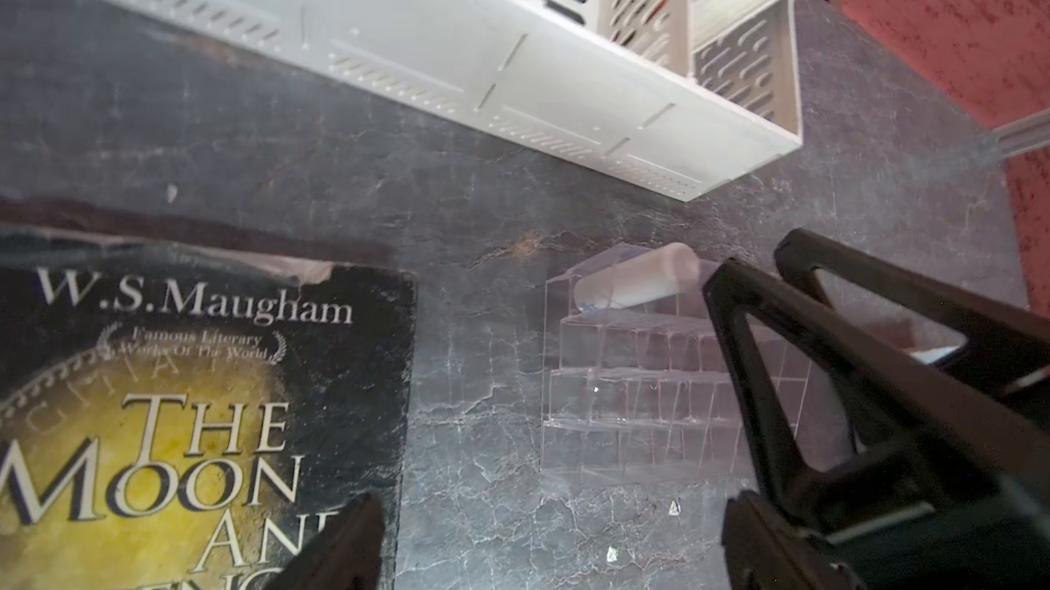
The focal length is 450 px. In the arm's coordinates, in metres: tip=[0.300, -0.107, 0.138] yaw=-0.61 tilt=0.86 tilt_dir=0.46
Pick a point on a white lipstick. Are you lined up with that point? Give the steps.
White lipstick: pixel (638, 284)
Where the gripper would land if lowered straight down: (419, 449)
Gap right in the image ≈ 0.068 m
Gap up in the image ≈ 0.063 m
Image right, in the arm's axes = (cos(yaw), sin(yaw)) = (cos(-0.61), sin(-0.61)) = (0.820, -0.573)
Image up, in the arm's axes = (-sin(yaw), cos(yaw)) = (0.573, 0.820)
Move = gap right × image right + gap up × image up = 0.068 × (0.820, -0.573) + 0.063 × (0.573, 0.820) = (0.092, 0.013) m
Goal = tip + move = (0.300, -0.107) + (0.092, 0.013) = (0.392, -0.094) m
Distance to move = √(0.092² + 0.013²) = 0.093 m
Lined up (within 0.02 m)? 0.093 ≥ 0.02, so no
